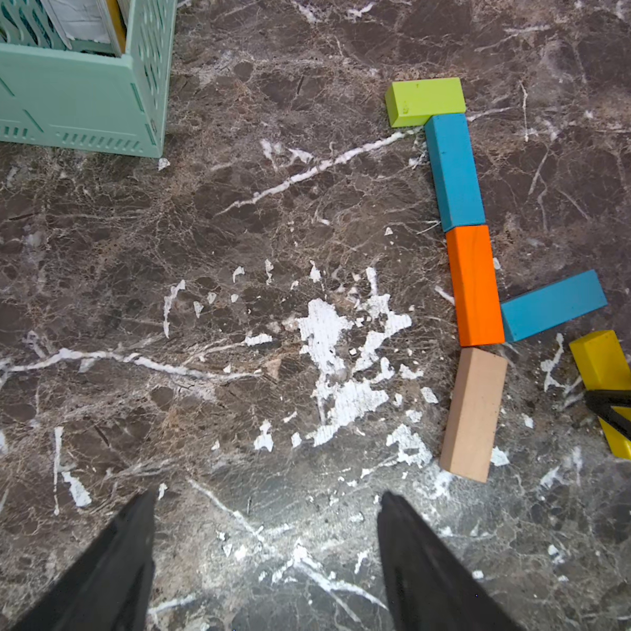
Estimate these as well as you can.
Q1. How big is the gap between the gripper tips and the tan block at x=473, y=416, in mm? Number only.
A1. 232

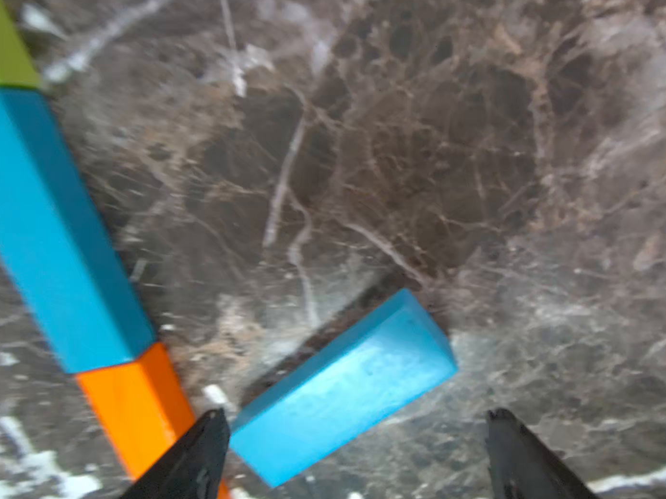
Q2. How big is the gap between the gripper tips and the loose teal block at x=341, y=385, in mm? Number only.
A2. 17

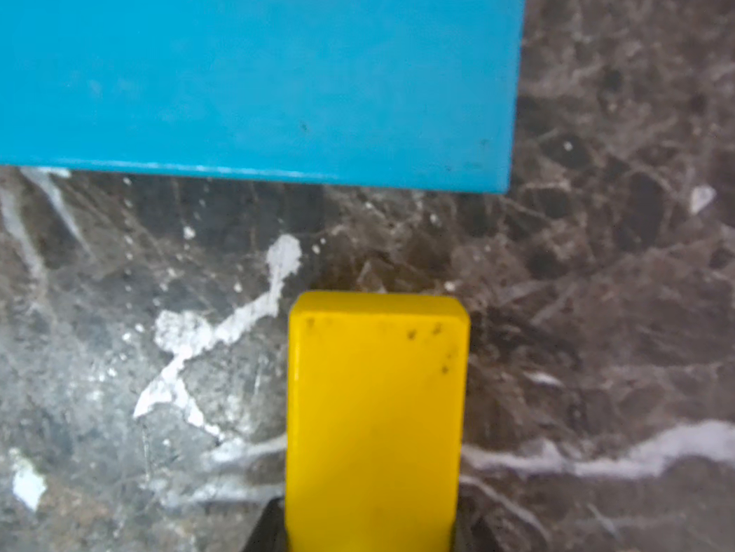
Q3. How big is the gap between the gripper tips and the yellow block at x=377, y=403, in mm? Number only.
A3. 34

